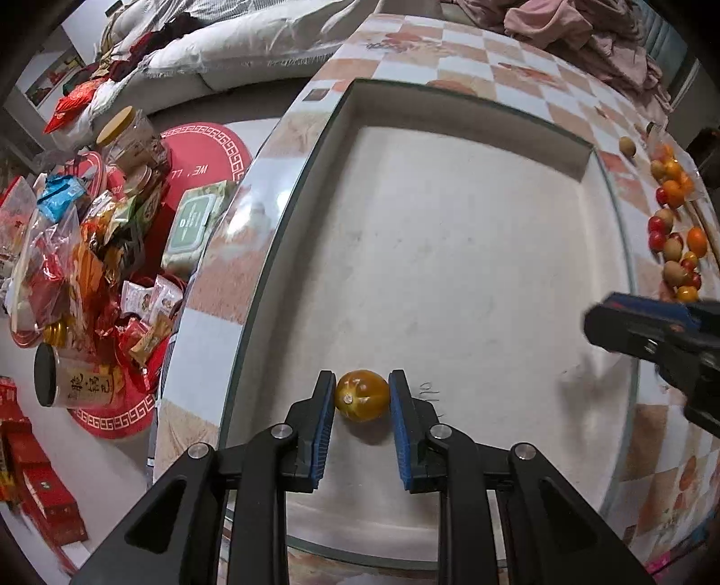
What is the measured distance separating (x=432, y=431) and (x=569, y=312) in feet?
0.416

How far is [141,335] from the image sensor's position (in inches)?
11.71

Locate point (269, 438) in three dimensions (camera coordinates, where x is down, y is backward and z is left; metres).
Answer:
(0.039, -0.074, 0.028)

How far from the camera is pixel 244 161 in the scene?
429mm

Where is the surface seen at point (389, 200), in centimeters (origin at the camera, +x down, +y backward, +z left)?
(-6.6, -16.2, -1.6)

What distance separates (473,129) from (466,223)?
0.098 metres

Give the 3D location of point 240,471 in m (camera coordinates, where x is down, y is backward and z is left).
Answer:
(0.047, -0.063, 0.035)

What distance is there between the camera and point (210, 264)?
6.33 inches

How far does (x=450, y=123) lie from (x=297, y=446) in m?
0.233

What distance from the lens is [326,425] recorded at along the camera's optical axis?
89 millimetres

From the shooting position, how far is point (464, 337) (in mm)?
136

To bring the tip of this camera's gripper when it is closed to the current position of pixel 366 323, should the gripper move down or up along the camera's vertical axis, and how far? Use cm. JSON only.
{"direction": "up", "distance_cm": 2.7}

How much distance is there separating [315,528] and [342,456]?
0.136 feet

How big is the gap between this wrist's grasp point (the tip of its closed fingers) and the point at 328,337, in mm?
28

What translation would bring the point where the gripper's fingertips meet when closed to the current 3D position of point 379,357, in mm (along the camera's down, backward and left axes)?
(-10, -6, -8)

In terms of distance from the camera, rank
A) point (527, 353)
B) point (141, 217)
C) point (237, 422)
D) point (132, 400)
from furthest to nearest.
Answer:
point (132, 400)
point (141, 217)
point (527, 353)
point (237, 422)

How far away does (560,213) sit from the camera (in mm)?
157

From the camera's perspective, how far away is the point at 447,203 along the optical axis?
0.160 metres

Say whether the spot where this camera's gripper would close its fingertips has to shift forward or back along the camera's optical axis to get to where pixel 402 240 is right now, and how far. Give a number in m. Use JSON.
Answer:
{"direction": "forward", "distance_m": 0.023}

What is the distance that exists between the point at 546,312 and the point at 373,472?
0.131m

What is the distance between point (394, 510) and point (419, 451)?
0.076m

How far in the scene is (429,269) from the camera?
14.8 cm

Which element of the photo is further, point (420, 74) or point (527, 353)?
point (420, 74)

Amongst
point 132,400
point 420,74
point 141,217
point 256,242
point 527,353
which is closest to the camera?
point 527,353

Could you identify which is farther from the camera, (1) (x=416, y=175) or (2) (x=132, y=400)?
(2) (x=132, y=400)

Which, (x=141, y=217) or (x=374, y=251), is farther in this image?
(x=141, y=217)

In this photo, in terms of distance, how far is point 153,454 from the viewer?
0.129 meters
